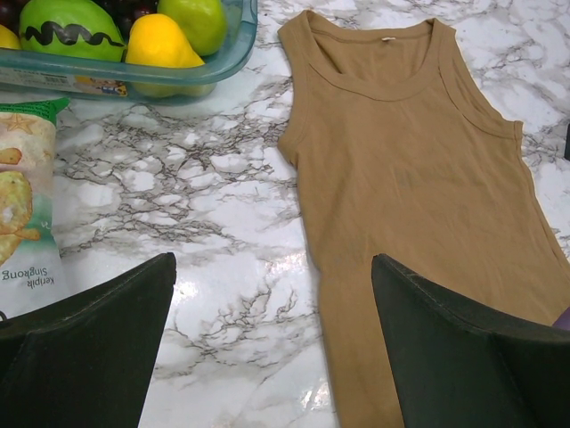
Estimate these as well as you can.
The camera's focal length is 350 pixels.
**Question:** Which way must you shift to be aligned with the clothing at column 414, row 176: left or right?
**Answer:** The answer is right.

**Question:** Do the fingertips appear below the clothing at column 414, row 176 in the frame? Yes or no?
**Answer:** Yes.

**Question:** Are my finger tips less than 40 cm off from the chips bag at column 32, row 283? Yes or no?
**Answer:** Yes.

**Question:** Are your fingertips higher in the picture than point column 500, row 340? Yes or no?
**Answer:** Yes.

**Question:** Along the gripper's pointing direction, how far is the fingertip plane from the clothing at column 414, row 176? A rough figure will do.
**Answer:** Estimated 0.23 m.

